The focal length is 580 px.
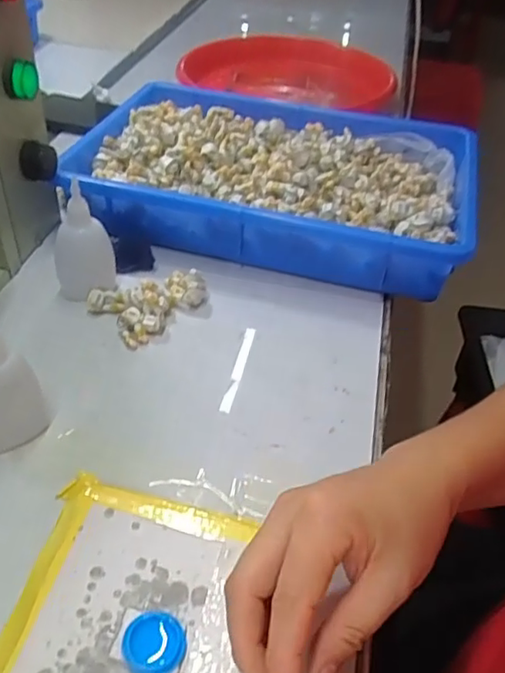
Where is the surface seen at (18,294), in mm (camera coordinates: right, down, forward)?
(-196, -35, 476)

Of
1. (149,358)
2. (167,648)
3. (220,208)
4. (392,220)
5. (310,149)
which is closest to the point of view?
(167,648)

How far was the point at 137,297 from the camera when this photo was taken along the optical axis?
45.5 centimetres

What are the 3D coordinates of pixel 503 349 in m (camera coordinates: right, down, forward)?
(0.312, 0.016, 0.740)

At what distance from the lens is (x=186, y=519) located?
327 millimetres

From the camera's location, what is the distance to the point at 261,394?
0.41 m

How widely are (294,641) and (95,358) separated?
26.5 cm

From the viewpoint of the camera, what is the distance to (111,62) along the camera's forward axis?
97.6 cm

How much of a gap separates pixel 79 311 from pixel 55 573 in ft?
0.72

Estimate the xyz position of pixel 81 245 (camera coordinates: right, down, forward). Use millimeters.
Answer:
(-133, -71, 445)

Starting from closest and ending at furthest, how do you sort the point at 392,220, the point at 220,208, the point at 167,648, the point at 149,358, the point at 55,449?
1. the point at 167,648
2. the point at 55,449
3. the point at 149,358
4. the point at 220,208
5. the point at 392,220

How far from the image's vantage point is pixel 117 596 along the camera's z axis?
29.2cm

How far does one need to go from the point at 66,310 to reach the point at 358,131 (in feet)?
1.26

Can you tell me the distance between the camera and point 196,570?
0.30 metres

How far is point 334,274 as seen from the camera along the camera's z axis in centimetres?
50.2

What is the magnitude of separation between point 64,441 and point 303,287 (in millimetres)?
242

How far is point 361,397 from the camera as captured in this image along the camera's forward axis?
1.366ft

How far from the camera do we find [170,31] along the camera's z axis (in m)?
1.10

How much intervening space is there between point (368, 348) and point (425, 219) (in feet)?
0.45

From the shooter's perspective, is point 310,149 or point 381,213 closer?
point 381,213

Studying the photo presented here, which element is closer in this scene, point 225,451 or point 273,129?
point 225,451

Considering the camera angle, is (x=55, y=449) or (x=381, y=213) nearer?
(x=55, y=449)

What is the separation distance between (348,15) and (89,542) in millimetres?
1498
